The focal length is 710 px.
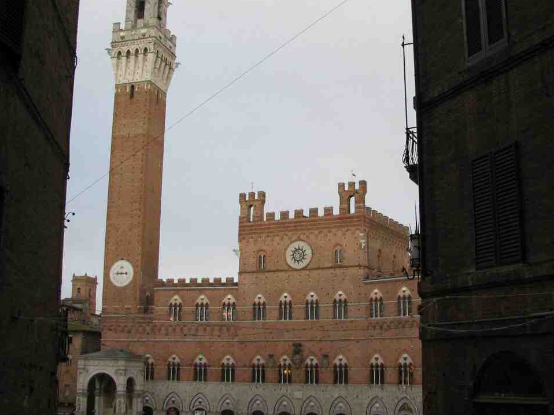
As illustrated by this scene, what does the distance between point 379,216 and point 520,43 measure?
37.3 meters

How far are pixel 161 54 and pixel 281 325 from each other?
76.3 ft

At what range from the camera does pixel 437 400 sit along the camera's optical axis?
10293 mm

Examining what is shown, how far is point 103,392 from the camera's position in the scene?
47.0 metres

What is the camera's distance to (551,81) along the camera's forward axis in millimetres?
9032

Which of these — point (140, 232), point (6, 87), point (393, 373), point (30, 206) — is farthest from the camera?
point (140, 232)

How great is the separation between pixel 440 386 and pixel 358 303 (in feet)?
109

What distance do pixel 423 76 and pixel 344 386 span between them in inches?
1312

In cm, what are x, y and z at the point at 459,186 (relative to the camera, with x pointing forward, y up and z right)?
(1051, 31, 271)

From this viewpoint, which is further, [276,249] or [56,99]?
[276,249]

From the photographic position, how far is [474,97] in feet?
34.0

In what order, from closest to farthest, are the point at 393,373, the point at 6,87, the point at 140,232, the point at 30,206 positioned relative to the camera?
1. the point at 6,87
2. the point at 30,206
3. the point at 393,373
4. the point at 140,232

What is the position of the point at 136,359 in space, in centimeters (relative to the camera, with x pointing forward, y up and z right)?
(4693, -1013, -936)

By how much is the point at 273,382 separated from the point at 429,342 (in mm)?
35283

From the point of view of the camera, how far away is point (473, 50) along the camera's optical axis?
1051 centimetres

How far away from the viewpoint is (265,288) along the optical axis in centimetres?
4651

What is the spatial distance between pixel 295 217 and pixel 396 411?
558 inches

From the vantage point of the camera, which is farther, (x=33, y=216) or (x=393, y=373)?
(x=393, y=373)

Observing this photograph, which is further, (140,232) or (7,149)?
(140,232)

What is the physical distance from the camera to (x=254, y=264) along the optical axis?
47.5 metres

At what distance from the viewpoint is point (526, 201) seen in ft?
30.7

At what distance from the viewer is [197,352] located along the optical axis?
4725 cm

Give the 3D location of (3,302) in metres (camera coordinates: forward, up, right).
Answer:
(9.12, -1.23, -3.55)
